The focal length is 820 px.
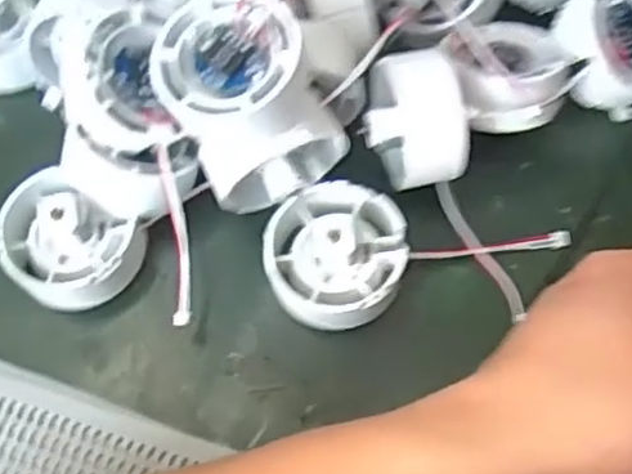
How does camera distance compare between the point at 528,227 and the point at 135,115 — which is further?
the point at 528,227

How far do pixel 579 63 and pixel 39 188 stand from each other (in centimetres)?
23.2

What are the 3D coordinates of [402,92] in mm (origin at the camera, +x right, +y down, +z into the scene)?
(33, -55, 312)

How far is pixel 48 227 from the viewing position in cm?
31.9

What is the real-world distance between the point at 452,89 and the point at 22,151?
19.4 cm

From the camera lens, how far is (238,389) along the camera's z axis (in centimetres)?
32.1

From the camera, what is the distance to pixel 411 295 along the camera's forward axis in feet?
1.098

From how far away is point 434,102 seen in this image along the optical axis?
0.312 meters

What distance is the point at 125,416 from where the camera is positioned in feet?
1.047

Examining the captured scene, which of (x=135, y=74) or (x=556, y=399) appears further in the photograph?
(x=135, y=74)

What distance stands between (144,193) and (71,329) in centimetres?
6.4

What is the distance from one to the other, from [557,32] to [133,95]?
18.4 centimetres

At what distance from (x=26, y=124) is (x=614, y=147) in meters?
0.267

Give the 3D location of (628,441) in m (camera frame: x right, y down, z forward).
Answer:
(0.089, 0.058, 0.230)

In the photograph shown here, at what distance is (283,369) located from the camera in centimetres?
32.3

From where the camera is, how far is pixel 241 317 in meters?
0.334

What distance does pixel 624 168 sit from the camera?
1.184 ft

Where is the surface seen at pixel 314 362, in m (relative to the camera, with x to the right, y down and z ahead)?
(0.000, 0.050, 0.323)

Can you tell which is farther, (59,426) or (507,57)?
(507,57)

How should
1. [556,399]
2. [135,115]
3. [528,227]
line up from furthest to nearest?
[528,227]
[135,115]
[556,399]

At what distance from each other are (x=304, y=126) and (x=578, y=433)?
14.6 cm

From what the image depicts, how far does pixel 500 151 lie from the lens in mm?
358

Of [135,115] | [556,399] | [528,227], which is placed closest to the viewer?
[556,399]
